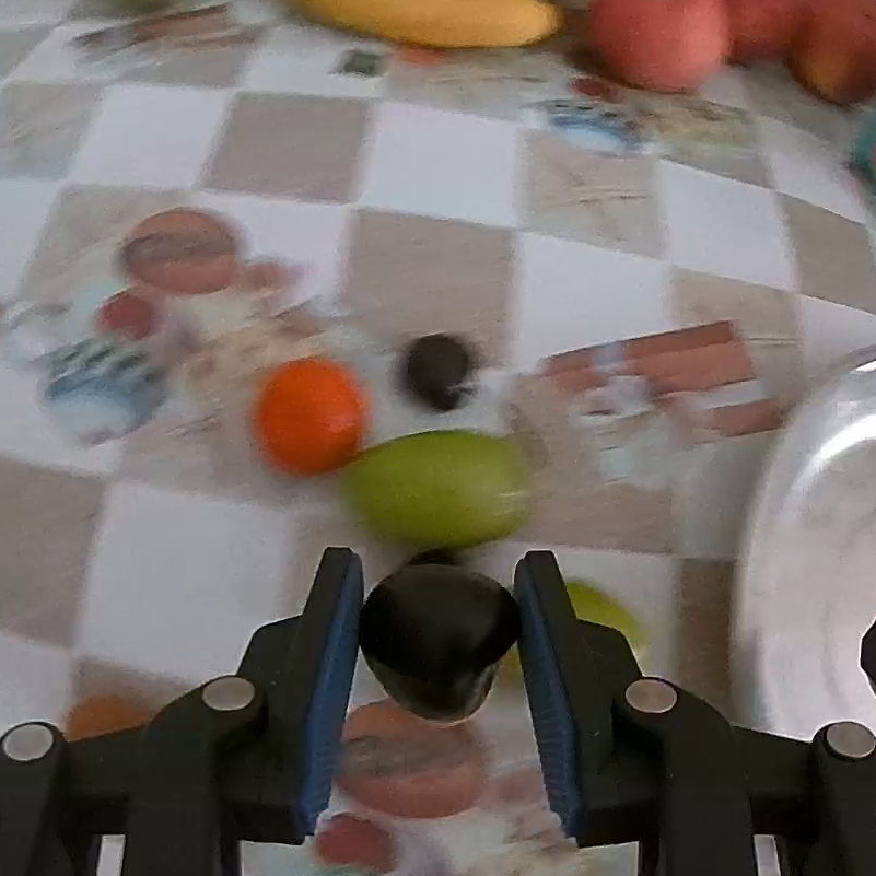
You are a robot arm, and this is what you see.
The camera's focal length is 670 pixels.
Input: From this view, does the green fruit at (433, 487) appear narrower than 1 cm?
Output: No.
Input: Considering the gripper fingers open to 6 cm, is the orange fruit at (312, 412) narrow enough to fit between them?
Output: Yes.
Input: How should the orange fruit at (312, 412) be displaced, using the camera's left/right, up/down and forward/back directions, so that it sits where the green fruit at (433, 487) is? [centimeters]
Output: Right 3.6 cm, down 2.1 cm, back 0.7 cm.
